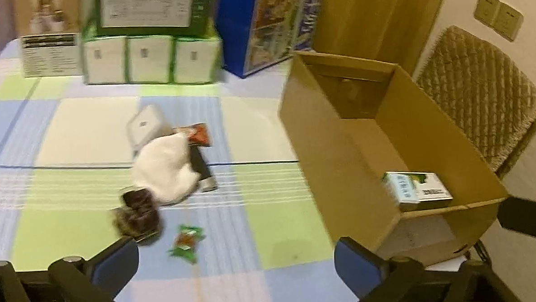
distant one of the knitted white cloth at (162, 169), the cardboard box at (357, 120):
cardboard box
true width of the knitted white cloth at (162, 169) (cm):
8
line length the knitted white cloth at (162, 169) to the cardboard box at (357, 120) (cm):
41
